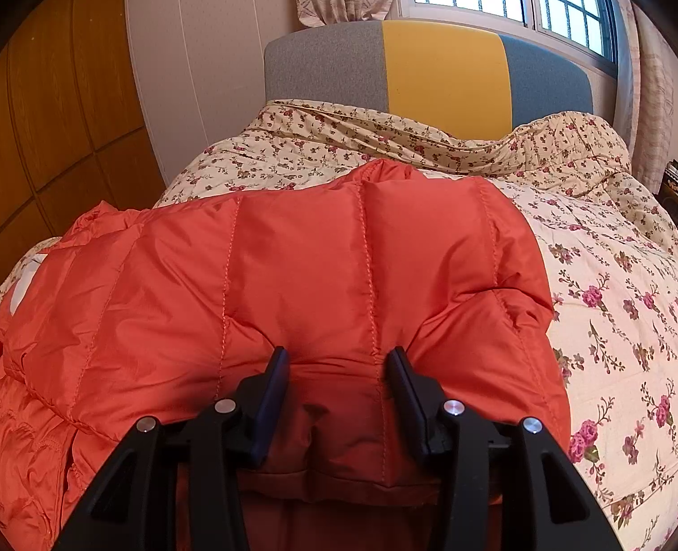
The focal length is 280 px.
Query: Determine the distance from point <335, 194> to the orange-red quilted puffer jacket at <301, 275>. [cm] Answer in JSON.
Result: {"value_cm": 5.0}
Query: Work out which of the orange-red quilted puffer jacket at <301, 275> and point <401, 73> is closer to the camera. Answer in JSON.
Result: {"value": "orange-red quilted puffer jacket at <301, 275>"}
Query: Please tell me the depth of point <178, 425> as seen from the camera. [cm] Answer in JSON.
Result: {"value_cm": 6.4}
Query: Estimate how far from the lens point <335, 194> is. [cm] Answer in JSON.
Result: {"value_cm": 14.4}
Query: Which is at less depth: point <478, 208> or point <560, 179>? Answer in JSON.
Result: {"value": "point <478, 208>"}
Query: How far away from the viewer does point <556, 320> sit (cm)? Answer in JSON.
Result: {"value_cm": 14.1}
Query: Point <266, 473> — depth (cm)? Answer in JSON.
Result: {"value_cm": 7.5}
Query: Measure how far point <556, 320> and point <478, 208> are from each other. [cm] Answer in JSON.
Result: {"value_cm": 9.8}
